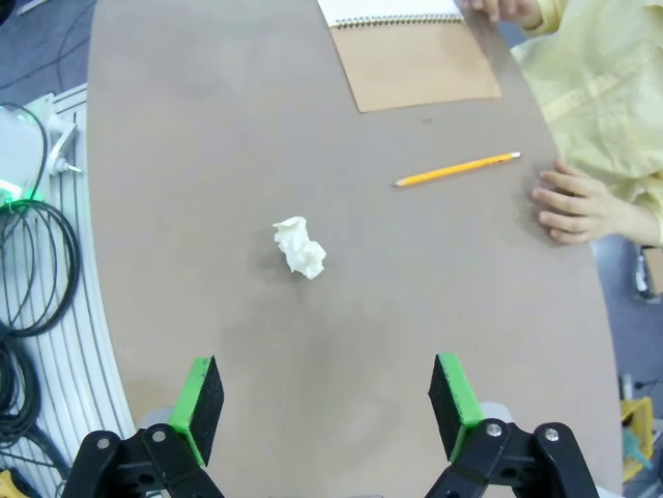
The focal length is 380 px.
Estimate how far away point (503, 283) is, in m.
0.400
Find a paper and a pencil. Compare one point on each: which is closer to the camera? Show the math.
Paper: pixel (305, 254), depth ~ 36.4 cm
Pencil: pixel (480, 163), depth ~ 41.2 cm
Comparison: 36.4 < 41.2
Answer: paper
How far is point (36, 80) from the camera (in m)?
1.269
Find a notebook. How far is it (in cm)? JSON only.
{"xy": [408, 52], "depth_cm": 43.2}
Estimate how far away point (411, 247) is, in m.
0.394
